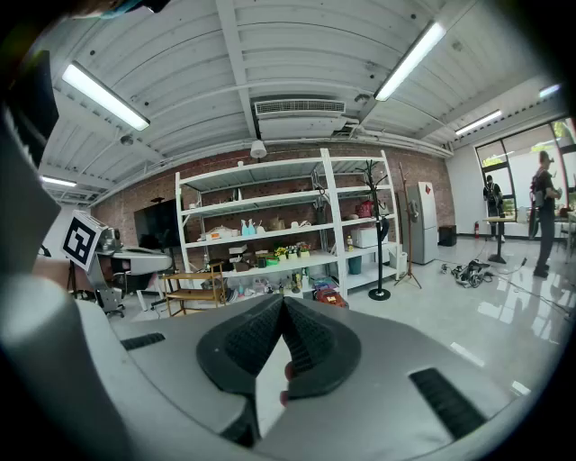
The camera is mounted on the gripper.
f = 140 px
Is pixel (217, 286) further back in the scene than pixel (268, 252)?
No.

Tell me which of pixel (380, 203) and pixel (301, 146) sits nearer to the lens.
Pixel (380, 203).

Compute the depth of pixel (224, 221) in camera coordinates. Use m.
2.14m.

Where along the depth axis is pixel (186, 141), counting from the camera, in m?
1.92m.

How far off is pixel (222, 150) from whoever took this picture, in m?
2.05m.

